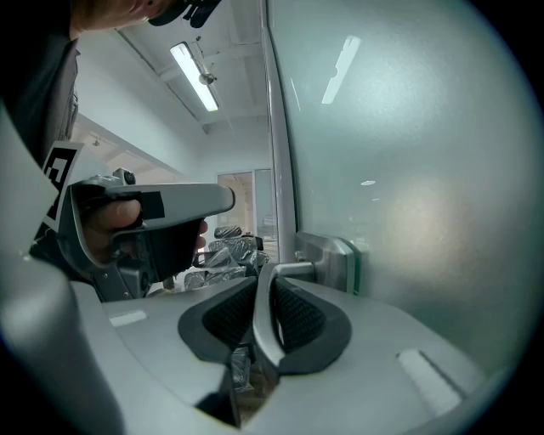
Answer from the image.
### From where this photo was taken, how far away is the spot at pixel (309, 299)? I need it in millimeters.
109mm

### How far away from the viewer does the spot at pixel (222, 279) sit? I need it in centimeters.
103.9cm

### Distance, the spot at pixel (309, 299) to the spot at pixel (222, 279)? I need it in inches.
45.2in

